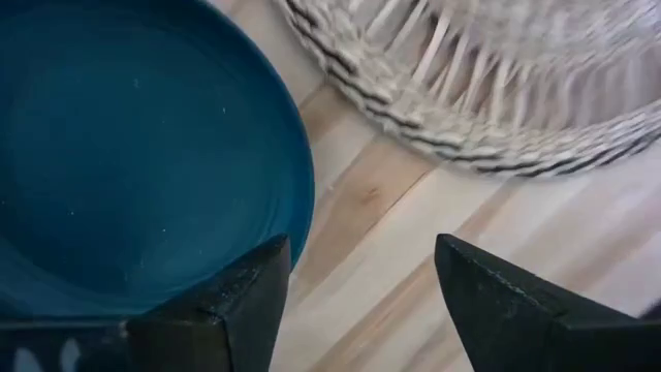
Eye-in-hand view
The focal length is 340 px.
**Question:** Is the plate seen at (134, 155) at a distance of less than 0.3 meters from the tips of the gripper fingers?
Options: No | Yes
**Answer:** Yes

